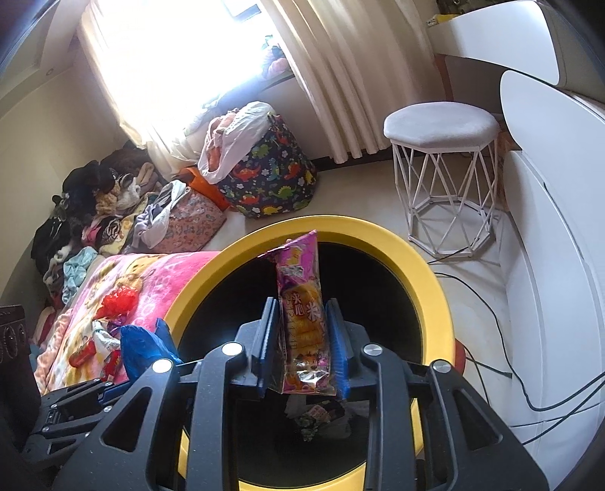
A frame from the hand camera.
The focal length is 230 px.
**Find a pink snack wrapper and give the pixel.**
column 303, row 301

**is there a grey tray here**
nope

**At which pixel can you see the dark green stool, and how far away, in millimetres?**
no dark green stool visible

**If you measured from the camera, would the spot at column 345, row 412 or the dinosaur-print bag be closer?**
spot at column 345, row 412

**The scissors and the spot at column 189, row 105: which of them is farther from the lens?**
not in view

**Give a pixel on the white stool, and its distance along the optical axis in millimetres.**
column 442, row 125, 442 mm

